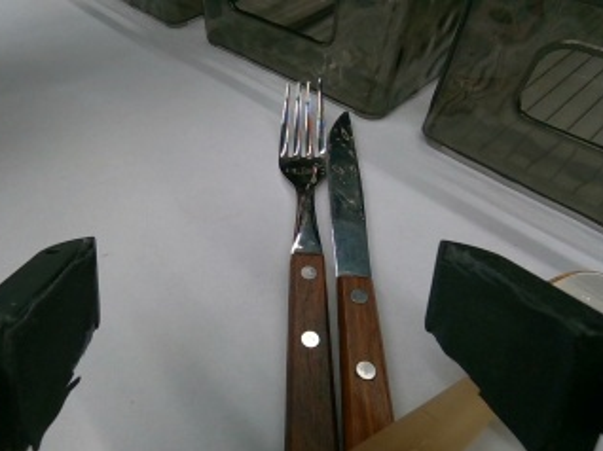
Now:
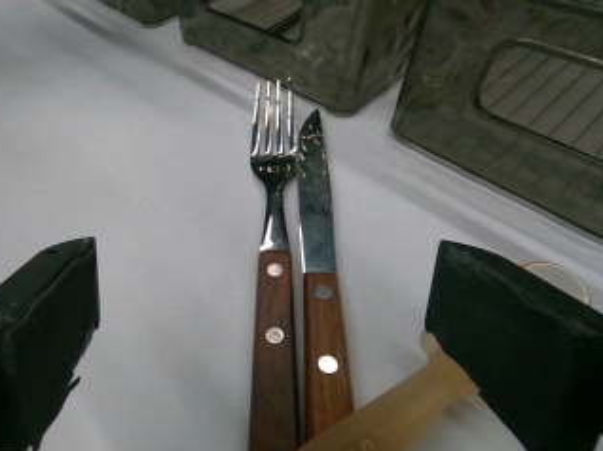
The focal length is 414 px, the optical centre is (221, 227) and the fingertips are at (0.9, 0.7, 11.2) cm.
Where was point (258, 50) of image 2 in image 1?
[286, 51]
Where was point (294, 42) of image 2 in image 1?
[325, 43]
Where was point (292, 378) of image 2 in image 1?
[329, 383]
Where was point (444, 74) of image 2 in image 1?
[482, 77]
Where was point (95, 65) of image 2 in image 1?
[117, 65]
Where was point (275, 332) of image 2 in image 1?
[311, 336]
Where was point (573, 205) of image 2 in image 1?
out of view
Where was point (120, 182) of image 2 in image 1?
[145, 181]
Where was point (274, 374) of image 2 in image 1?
[310, 378]
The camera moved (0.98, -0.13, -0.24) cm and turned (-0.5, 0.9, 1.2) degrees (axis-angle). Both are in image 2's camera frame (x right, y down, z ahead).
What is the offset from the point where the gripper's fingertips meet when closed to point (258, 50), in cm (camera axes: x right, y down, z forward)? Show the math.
In image 1: (286, 51)
Lens distortion: small
With the camera's turn undone = (286, 51) rotated by (0.5, -0.9, -1.2) degrees = (276, 46)
Shift in x = 276 - 258 = 18 px
Pixels from centre = 276 - 221 = 55 px
Depth = (focal length × move right - pixels from centre × move ahead) / shift = (414 × 0.98 - 55 × (-0.24)) / 18 = (405.72 - (-13.2)) / 18 = 418.92 / 18 = 23.3 cm
Right of the camera = (x - centre x) × depth / focal length = (258 - 221) × 23.3 / 414 = 2.1 cm
Down from the camera = (y - centre y) × depth / focal length = (50 - 227) × 23.3 / 414 = -10.0 cm
Offset = (right, down, depth) - fingertips = (2.1, -10.0, 23.3) - (0.9, 0.7, 11.2) = (1.2, -10.7, 12.1) cm
Would the fingertips close on that exact spot? no
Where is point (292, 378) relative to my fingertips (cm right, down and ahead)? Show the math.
In image 1: (329, 383)
Lens distortion: small
With the camera's turn undone = (329, 383) rotated by (0.5, -0.9, -1.2) degrees = (325, 376)
Shift in x = 325 - 292 = 33 px
Pixels from centre = 325 - 221 = 104 px
Depth = (focal length × move right - pixels from centre × move ahead) / shift = (414 × 0.98 - 104 × (-0.24)) / 33 = (405.72 - (-24.96)) / 33 = 430.68 / 33 = 13.1 cm
Right of the camera = (x - centre x) × depth / focal length = (292 - 221) × 13.1 / 414 = 2.2 cm
Down from the camera = (y - centre y) × depth / focal length = (378 - 227) × 13.1 / 414 = 4.8 cm
Offset = (right, down, depth) - fingertips = (2.2, 4.8, 13.1) - (0.9, 0.7, 11.2) = (1.3, 4.1, 1.9) cm
Would the fingertips close on that exact spot? no
